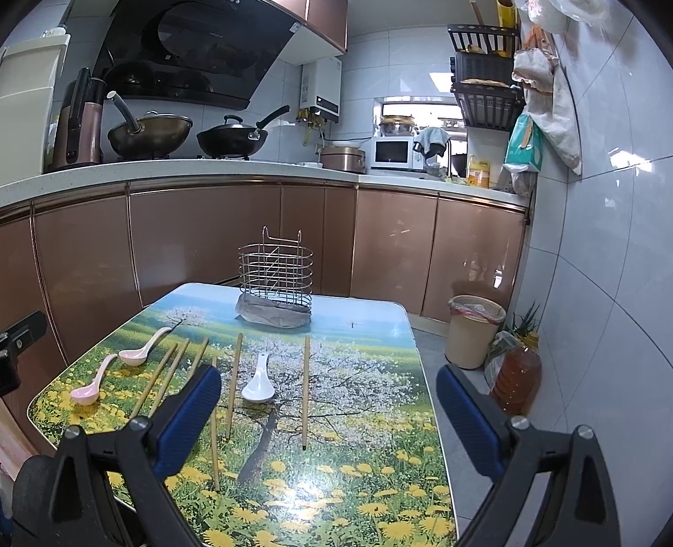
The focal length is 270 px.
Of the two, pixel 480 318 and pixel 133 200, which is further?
pixel 480 318

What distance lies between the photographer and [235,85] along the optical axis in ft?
3.54

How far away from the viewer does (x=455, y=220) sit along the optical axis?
3.998 feet

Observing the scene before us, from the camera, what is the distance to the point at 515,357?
751 millimetres

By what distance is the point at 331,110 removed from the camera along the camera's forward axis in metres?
1.74

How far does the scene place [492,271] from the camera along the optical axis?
46.14 inches

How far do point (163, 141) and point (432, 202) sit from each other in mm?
1191

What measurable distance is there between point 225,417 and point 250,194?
0.73 metres

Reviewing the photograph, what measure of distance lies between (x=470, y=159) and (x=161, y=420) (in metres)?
1.92

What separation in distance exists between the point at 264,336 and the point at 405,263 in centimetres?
107.3

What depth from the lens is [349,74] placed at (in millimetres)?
1768

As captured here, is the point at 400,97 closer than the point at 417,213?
No

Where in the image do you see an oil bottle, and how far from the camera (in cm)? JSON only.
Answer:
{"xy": [516, 378], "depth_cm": 72.8}

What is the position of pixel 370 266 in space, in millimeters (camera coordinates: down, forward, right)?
(-42, 1529, 192)

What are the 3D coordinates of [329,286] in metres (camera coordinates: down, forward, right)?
(0.066, 1.417, -0.035)

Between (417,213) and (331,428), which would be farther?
(417,213)

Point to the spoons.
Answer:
[86, 396]

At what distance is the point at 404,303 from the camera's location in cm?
146.8

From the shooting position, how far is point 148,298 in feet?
1.97

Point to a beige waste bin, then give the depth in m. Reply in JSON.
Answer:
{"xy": [474, 329], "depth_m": 1.041}
